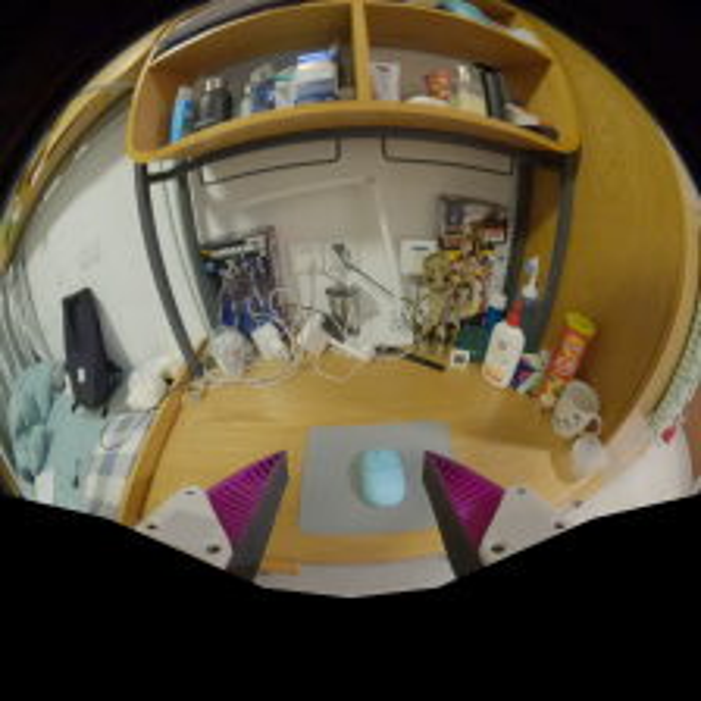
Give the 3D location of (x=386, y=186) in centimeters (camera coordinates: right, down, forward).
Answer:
(8.6, -39.5, 57.4)

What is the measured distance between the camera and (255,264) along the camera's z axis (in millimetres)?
612

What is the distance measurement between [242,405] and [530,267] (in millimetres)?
709

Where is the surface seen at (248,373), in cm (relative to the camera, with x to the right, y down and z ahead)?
(-25.4, 6.0, 64.8)

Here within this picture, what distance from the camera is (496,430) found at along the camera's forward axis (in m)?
0.47

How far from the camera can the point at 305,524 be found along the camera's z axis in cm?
35.3

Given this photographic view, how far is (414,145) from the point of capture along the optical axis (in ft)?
1.64

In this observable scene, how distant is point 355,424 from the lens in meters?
0.51

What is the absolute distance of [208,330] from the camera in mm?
785

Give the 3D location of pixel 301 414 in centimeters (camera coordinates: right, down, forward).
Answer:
(-9.9, 13.1, 53.7)

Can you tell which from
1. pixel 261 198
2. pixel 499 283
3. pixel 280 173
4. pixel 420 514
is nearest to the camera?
pixel 420 514

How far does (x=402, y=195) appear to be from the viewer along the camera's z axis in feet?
1.93

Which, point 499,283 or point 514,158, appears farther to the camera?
point 499,283

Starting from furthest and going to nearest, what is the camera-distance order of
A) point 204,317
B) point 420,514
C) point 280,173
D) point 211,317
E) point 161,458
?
point 204,317
point 211,317
point 280,173
point 161,458
point 420,514

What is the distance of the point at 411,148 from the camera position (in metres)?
0.51

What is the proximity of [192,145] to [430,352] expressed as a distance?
684mm

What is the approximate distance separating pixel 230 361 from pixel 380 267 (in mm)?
455

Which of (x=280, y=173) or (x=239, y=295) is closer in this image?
(x=280, y=173)

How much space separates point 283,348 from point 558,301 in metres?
0.69

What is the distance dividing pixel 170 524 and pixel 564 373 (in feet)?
1.99

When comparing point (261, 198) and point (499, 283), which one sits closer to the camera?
point (261, 198)

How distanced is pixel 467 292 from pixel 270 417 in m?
0.57

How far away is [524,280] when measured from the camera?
641mm
